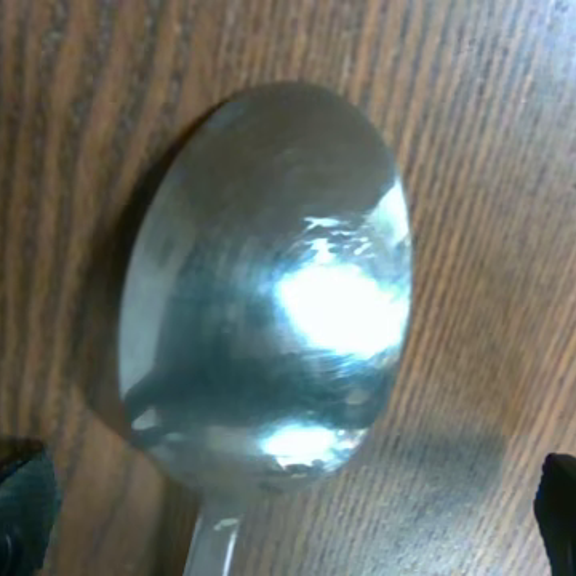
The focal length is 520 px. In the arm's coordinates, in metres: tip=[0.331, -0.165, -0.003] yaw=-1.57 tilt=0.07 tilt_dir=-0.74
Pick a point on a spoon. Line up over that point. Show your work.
Spoon: pixel (268, 290)
Where the gripper would land: (290, 451)
Error right in the image ≈ -0.004 m
Error up in the image ≈ 0.038 m
Image right, in the arm's axes = (cos(yaw), sin(yaw)) = (cos(-1.57), sin(-1.57)) = (0.001, -1.000)
Image up, in the arm's axes = (-sin(yaw), cos(yaw)) = (1.000, 0.001)
Move = error right × image right + error up × image up = -0.004 × (0.001, -1.000) + 0.038 × (1.000, 0.001) = (0.038, 0.004) m
New position = tip + move = (0.331, -0.165) + (0.038, 0.004) = (0.369, -0.161) m
Distance to move = √(0.038² + 0.004²) = 0.038 m
Lined up to begin with (within 0.02 m)? 0.038 ≥ 0.02, so no
